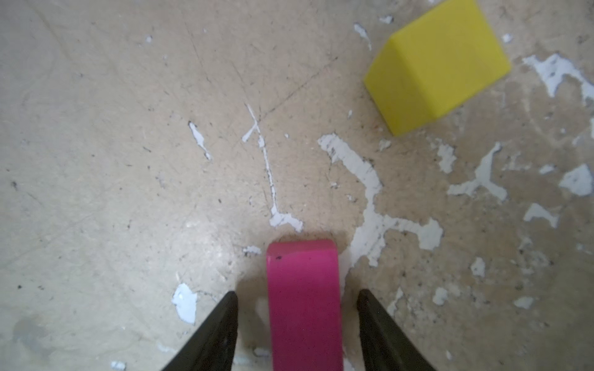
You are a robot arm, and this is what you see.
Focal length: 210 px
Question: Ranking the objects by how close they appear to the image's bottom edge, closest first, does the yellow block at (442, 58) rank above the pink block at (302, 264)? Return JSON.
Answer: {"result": "no"}

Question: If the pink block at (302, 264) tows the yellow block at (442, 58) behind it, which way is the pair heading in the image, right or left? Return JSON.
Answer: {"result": "left"}

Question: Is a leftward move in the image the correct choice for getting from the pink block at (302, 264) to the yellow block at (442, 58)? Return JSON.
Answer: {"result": "no"}

